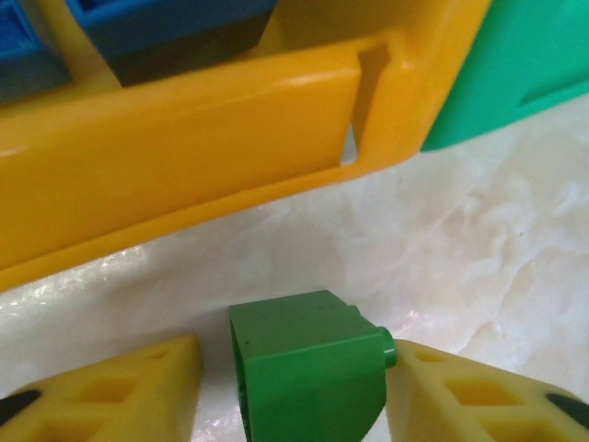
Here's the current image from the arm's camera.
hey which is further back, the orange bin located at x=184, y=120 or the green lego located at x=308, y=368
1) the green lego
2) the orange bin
1) the green lego

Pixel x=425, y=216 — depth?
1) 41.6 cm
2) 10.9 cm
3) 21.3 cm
2) 10.9 cm

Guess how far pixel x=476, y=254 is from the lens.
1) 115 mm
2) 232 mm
1) 115 mm

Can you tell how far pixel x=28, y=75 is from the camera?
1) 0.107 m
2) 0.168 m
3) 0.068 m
3) 0.068 m

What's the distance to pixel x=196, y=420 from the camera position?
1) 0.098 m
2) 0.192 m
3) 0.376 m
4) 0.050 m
1) 0.098 m

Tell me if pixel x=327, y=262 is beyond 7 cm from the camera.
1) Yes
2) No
1) Yes

